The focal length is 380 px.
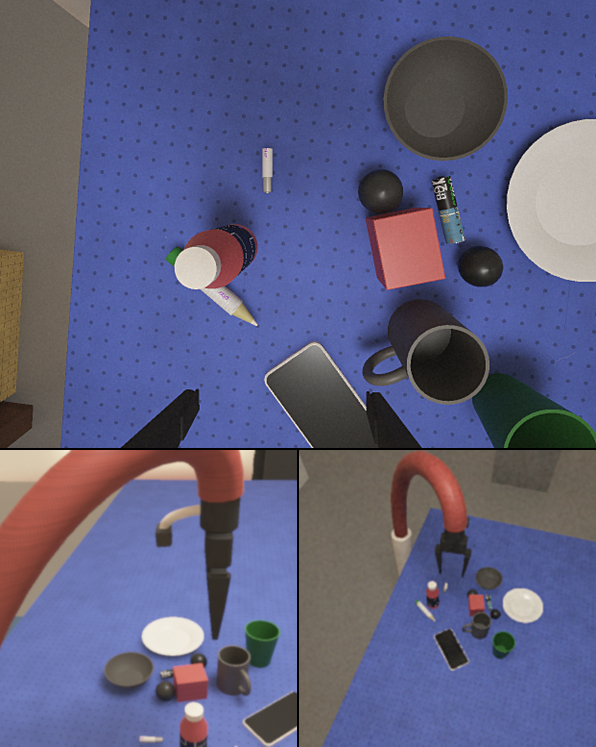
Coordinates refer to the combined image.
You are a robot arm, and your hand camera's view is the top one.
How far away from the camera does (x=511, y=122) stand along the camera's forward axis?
0.377 metres

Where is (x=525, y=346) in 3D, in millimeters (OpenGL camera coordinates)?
(234, -126, -388)

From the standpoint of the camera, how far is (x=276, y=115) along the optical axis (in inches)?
15.26

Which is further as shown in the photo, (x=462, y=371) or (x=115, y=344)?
(x=115, y=344)

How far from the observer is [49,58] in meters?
1.306

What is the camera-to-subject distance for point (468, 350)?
1.119 feet

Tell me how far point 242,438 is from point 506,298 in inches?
12.45

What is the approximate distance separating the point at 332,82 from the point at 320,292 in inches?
8.46

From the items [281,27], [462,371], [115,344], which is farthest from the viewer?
[115,344]

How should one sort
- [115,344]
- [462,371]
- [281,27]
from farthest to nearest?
[115,344]
[281,27]
[462,371]

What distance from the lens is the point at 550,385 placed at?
389mm

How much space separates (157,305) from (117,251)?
2.86 inches

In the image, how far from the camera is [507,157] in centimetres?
37.9

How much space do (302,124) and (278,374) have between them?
261 millimetres

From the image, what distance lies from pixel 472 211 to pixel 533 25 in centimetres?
19.0

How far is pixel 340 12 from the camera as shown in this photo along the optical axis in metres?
0.379

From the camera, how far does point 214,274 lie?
26.6 cm

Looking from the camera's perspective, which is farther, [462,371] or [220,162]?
[220,162]

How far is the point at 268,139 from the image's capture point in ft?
1.277

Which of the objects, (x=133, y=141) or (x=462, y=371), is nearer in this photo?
(x=462, y=371)

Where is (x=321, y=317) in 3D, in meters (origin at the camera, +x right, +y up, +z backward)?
(0.025, -0.098, -0.396)

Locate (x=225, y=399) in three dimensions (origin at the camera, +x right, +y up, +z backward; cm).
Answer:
(-7.9, -18.9, -40.6)

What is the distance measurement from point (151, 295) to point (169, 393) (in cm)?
10.9
